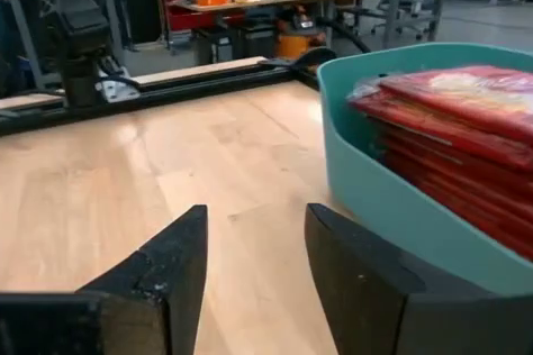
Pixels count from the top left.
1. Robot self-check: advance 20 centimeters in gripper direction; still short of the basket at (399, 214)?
Nope.
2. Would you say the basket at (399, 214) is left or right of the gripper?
right
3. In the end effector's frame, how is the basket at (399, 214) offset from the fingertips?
Right by 11.1 centimeters; down by 6.8 centimeters; forward by 12.0 centimeters.
